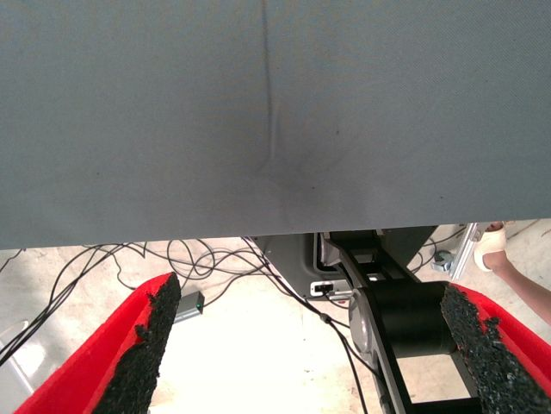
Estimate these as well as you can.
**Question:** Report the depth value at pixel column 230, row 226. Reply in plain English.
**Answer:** Along the camera's viewing axis, pixel column 230, row 226 is 26.2 cm out.

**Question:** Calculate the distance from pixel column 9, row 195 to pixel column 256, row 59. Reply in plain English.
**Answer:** The distance from pixel column 9, row 195 to pixel column 256, row 59 is 19.8 cm.

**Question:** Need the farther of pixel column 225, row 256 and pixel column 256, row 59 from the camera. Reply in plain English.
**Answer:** Between pixel column 256, row 59 and pixel column 225, row 256, the one that lies farther from the camera is pixel column 225, row 256.

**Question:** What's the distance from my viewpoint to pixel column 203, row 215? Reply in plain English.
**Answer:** Pixel column 203, row 215 appears at a camera distance of 25.5 cm.

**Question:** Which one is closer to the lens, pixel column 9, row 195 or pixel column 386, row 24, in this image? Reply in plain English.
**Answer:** Between pixel column 386, row 24 and pixel column 9, row 195, the nearer to the camera turns out to be pixel column 386, row 24.

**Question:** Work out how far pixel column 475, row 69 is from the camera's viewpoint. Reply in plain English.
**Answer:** From where the picture was taken, pixel column 475, row 69 is about 22.0 cm away.

